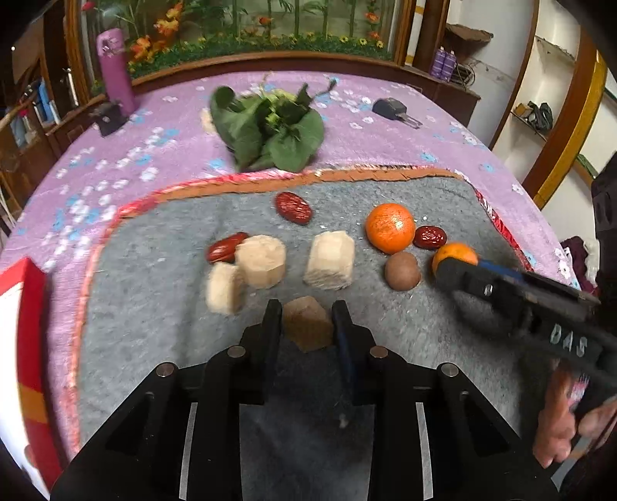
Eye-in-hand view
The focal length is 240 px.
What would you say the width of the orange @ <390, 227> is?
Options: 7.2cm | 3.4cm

3.4cm

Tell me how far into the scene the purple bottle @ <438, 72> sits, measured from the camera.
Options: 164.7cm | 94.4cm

94.4cm

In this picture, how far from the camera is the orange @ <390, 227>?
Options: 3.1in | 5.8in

5.8in

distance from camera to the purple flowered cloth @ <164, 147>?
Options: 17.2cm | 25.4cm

25.4cm

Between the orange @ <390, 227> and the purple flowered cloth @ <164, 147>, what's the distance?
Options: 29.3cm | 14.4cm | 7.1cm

29.3cm

